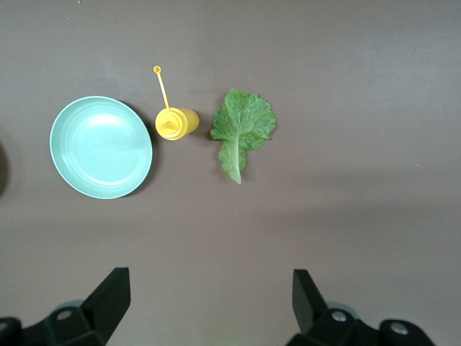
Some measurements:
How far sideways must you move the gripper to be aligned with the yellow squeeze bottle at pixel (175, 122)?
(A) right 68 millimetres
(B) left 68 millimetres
B
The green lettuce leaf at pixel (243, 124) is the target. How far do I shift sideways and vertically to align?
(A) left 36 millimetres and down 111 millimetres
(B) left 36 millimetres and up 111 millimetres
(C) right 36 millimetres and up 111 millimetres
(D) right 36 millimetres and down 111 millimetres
C
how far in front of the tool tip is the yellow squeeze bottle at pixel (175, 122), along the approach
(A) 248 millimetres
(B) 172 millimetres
A
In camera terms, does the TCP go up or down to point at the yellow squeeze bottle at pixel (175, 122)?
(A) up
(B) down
A
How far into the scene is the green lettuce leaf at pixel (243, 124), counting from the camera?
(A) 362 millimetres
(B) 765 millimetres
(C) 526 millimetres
C
